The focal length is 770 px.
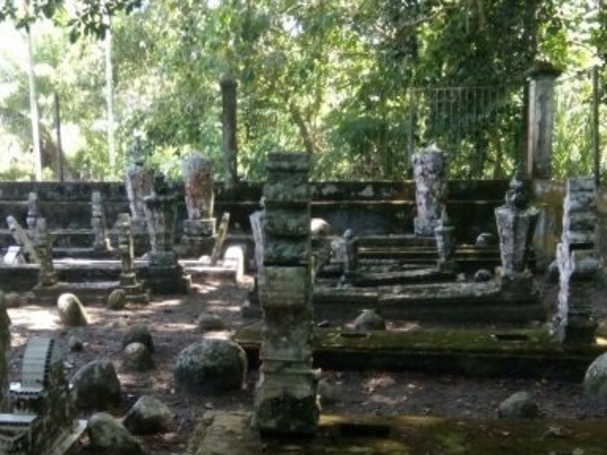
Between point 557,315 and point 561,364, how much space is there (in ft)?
1.92

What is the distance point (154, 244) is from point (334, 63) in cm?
860

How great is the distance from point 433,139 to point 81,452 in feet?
35.4

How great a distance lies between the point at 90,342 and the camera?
7350mm

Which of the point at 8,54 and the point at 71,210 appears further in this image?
the point at 8,54

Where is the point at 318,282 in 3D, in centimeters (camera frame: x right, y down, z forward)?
(17, 66, 939)

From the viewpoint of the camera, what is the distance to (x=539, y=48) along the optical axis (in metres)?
15.1

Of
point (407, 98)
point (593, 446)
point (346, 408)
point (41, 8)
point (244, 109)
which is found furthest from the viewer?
point (244, 109)

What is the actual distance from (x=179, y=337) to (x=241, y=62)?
8.18 metres

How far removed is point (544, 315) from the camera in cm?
828

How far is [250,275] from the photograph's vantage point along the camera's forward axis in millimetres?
11495

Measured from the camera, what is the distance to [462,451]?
13.4ft

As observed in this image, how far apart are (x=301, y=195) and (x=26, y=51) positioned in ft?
85.1

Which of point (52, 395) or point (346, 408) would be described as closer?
point (52, 395)

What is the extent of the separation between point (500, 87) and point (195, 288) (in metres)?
6.62

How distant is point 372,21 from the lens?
45.9 ft

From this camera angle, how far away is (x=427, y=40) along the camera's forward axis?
1422cm

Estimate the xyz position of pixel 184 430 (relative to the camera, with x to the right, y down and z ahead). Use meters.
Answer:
(-0.79, 1.34, 5.04)

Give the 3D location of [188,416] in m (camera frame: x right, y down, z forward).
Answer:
(-0.80, 1.32, 5.32)

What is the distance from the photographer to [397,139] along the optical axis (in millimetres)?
14741

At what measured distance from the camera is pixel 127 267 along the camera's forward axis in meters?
9.45

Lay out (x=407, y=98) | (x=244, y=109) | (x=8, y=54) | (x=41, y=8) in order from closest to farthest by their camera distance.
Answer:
(x=41, y=8) < (x=407, y=98) < (x=244, y=109) < (x=8, y=54)

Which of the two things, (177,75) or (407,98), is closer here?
(407,98)
